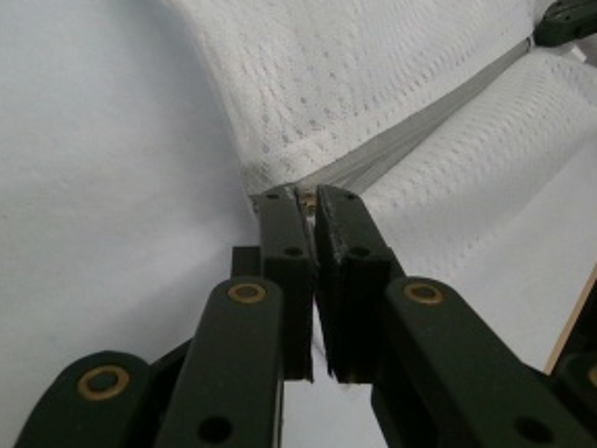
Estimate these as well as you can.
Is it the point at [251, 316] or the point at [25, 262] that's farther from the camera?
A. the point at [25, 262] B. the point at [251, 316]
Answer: A.
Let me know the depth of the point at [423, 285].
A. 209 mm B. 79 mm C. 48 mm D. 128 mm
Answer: B.
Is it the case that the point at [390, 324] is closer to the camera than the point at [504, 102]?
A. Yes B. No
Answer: A.
